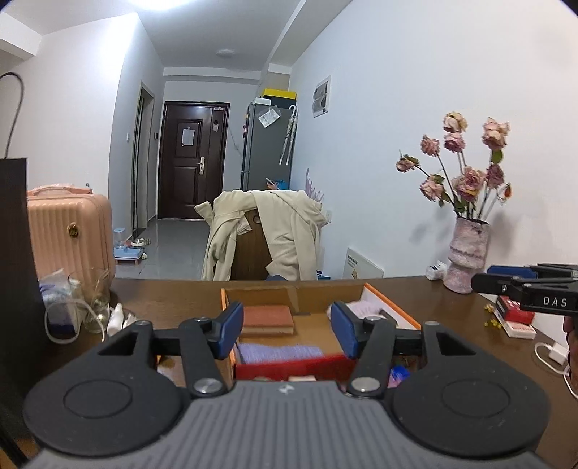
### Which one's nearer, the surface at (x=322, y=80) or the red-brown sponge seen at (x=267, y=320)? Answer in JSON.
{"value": "red-brown sponge seen at (x=267, y=320)"}

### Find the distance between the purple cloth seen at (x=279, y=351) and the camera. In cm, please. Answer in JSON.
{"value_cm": 39.1}

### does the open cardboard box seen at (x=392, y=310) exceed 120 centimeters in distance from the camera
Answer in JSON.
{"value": false}

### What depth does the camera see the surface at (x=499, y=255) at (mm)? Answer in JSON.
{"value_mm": 688}

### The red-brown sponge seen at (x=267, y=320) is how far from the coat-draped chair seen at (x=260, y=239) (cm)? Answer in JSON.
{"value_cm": 77.2}

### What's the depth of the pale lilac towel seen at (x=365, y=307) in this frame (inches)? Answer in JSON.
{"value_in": 21.5}

